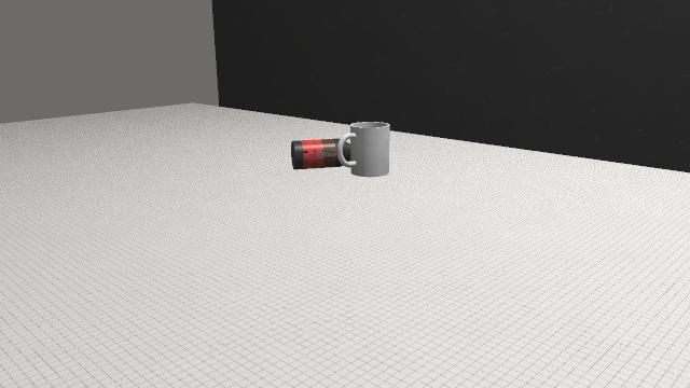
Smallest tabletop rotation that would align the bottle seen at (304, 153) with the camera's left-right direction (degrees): 13 deg
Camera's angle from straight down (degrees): 74 deg
